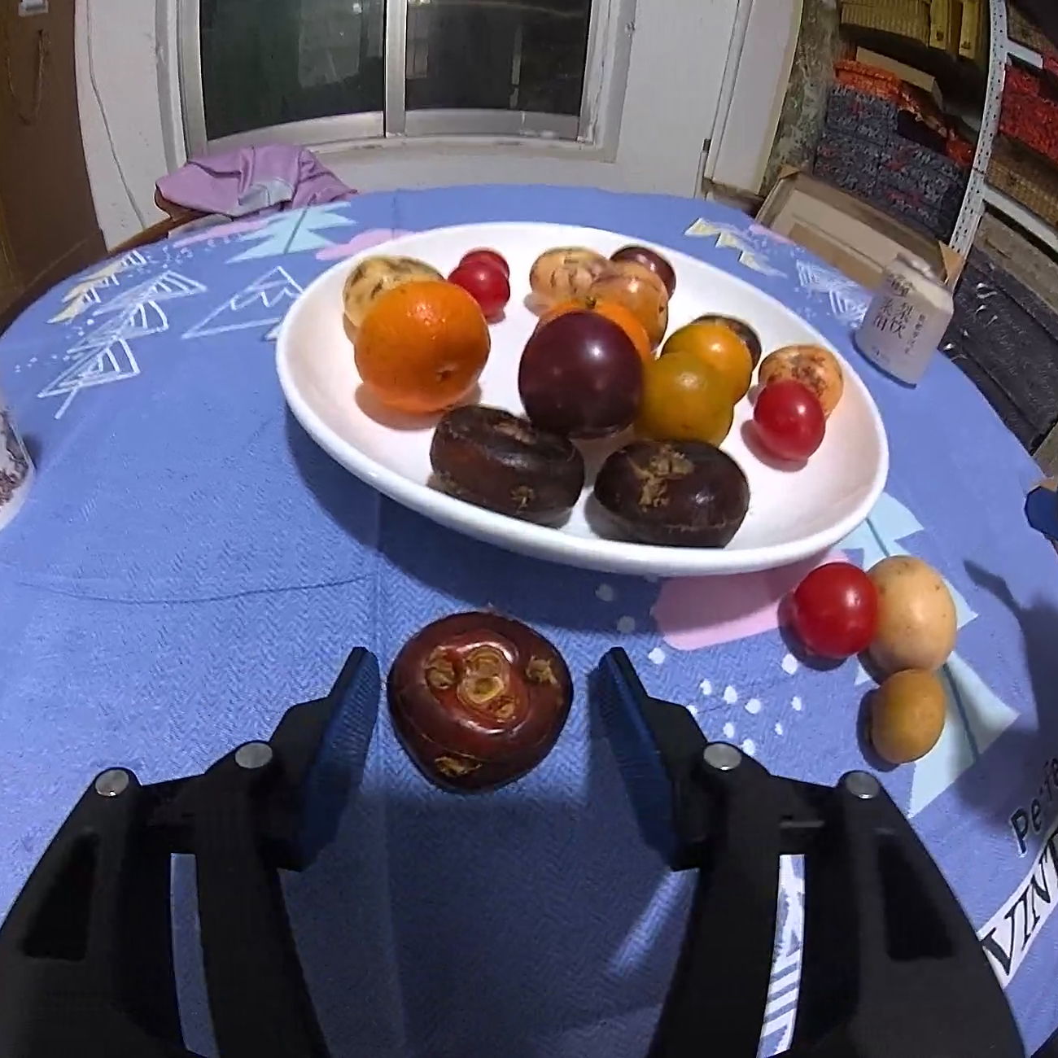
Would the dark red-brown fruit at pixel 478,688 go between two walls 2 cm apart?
No

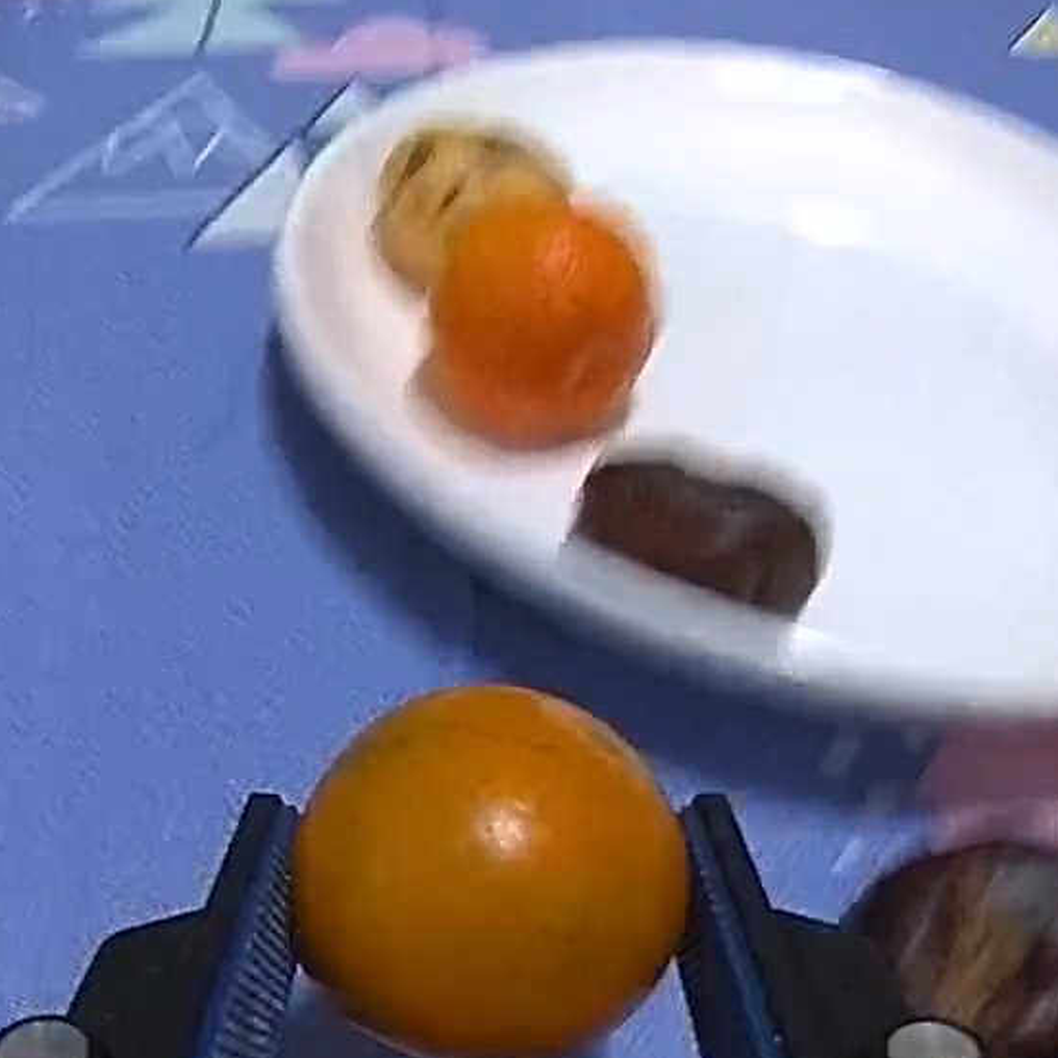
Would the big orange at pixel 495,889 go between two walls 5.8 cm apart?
Yes

